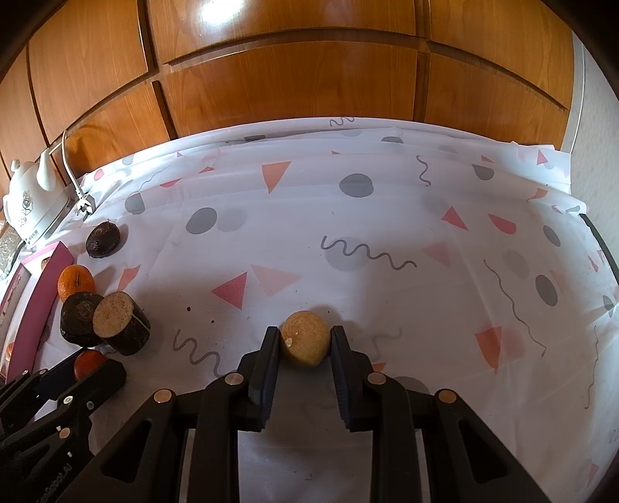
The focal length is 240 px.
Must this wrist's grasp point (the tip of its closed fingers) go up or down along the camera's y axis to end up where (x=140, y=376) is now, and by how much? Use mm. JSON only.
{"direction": "down", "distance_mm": 28}

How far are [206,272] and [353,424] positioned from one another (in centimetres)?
13.7

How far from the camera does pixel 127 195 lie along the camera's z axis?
0.838 ft

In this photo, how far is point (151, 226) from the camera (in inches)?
7.83

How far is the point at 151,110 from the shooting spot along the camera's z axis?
0.261 meters

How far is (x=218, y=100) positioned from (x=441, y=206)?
32.5cm

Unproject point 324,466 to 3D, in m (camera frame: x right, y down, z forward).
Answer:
(0.009, 0.088, 0.080)

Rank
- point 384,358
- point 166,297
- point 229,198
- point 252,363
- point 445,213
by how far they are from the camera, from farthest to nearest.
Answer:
point 229,198
point 445,213
point 166,297
point 384,358
point 252,363

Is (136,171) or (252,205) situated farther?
(136,171)

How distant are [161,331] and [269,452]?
99mm

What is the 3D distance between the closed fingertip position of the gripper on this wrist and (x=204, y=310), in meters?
0.066

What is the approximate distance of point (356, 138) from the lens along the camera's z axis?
0.268m

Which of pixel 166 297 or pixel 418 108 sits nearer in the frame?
pixel 166 297

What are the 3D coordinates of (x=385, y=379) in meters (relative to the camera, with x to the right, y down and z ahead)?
(0.029, 0.039, 0.075)

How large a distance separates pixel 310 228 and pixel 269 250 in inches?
1.44

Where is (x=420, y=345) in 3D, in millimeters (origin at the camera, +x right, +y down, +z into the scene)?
(63, 41, 114)

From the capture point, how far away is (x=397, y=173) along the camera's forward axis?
7.48 inches

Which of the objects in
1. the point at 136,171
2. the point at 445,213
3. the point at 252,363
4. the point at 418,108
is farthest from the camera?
the point at 136,171

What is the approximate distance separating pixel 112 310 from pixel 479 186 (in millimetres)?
321

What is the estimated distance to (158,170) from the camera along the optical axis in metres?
0.279

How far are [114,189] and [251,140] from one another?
0.820 feet

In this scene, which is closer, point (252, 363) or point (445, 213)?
point (252, 363)

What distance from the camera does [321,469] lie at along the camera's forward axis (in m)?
0.079

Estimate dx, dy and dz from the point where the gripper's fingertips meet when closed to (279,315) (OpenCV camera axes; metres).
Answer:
(-0.015, -0.011, 0.006)

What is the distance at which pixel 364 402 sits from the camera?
6.9 centimetres

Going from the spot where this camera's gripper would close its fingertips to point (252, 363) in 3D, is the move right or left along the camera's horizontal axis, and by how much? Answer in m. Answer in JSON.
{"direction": "left", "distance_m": 0.023}

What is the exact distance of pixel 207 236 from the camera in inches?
7.22
